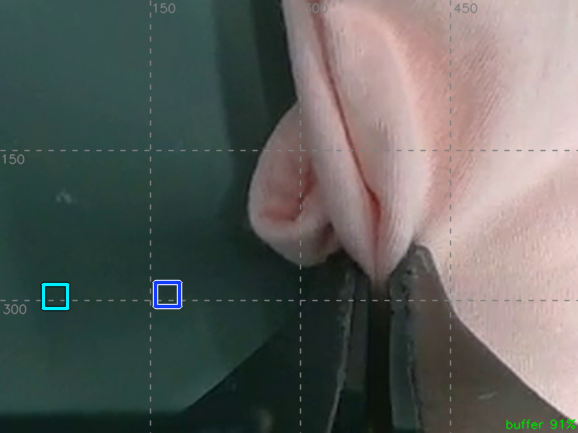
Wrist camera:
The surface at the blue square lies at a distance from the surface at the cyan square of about 0.017 m.
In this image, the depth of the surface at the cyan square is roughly 0.129 m.
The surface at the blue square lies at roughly 0.137 m from the camera.
